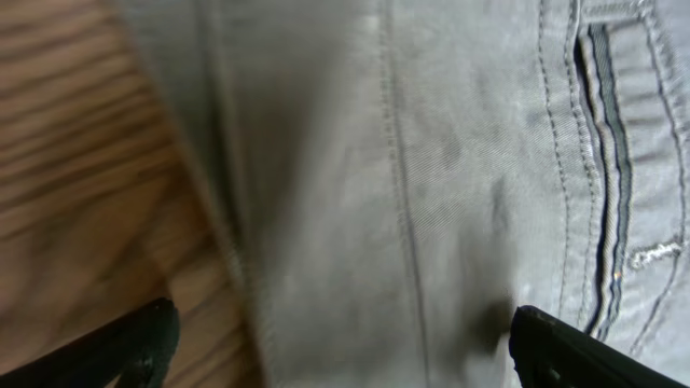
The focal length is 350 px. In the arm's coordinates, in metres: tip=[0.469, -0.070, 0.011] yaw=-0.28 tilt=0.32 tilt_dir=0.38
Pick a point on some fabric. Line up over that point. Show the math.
Fabric: pixel (431, 171)
Where the gripper would land: (333, 296)
Offset right in the image ≈ 0.029 m
Offset up in the image ≈ 0.037 m
Image right, in the arm's axes = (cos(yaw), sin(yaw)) = (cos(-0.28), sin(-0.28)) = (0.961, -0.276)
Image up, in the arm's axes = (-sin(yaw), cos(yaw)) = (0.276, 0.961)
Move = offset right × image right + offset up × image up = 0.029 × (0.961, -0.276) + 0.037 × (0.276, 0.961) = (0.038, 0.028) m
Goal = tip + move = (0.469, -0.070) + (0.038, 0.028) = (0.507, -0.042) m
Length of the move = √(0.038² + 0.028²) = 0.047 m
Lined up before moving (within 0.02 m)? 0.047 ≥ 0.02, so no
